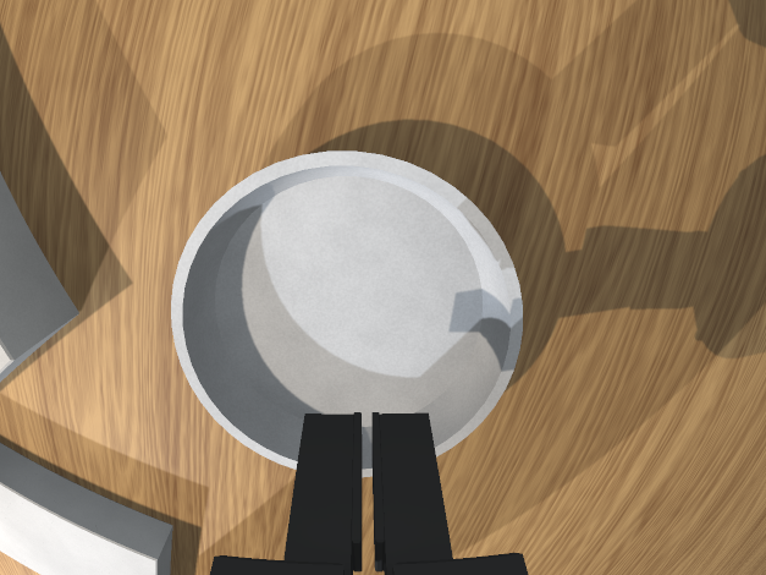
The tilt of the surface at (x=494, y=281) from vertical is 12°.
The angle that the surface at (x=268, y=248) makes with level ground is 0°.
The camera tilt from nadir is 18°.
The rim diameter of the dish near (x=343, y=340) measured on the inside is 4 inches.
